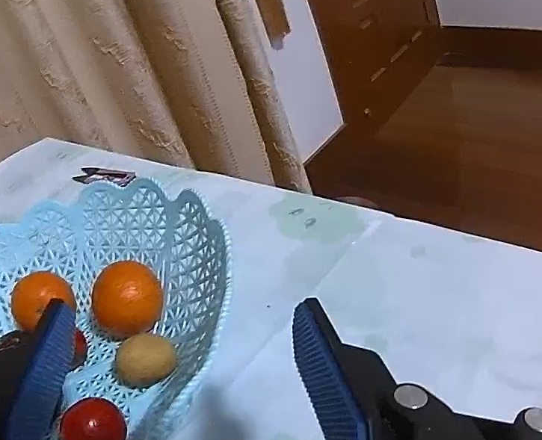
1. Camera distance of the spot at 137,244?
10.0in
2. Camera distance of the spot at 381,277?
8.6in
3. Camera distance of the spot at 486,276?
7.9in
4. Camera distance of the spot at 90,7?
28.8in
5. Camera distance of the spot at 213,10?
34.7in
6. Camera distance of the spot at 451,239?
8.9in
